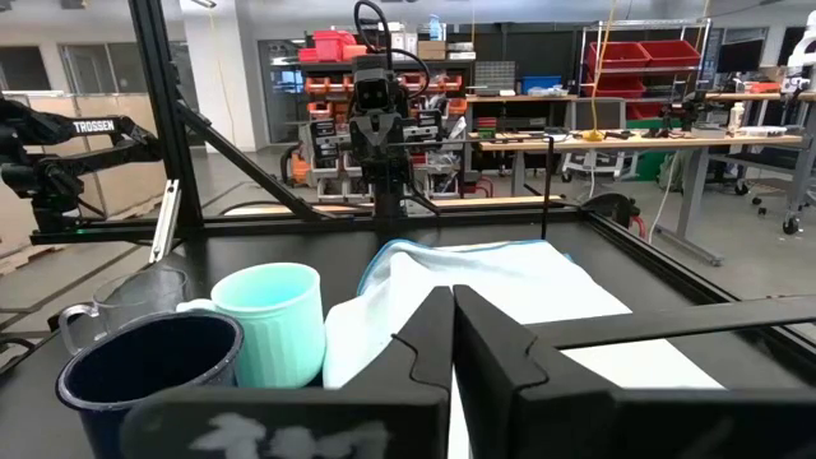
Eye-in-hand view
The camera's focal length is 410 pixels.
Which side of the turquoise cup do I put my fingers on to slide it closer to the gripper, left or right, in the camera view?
left
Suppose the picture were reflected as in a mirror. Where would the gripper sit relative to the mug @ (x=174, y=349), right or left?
left
